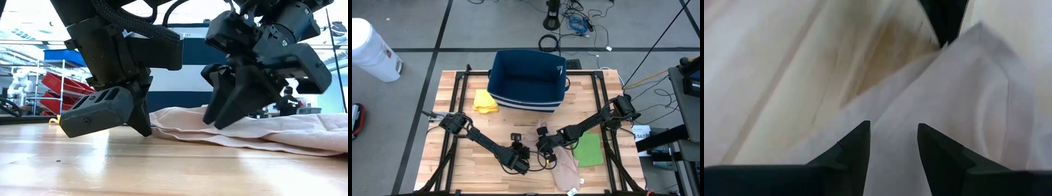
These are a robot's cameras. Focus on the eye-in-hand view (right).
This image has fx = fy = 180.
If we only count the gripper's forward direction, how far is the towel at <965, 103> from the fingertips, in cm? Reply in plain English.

3 cm.

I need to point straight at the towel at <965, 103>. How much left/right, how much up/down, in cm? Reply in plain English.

Jog 6 cm right and 0 cm up.

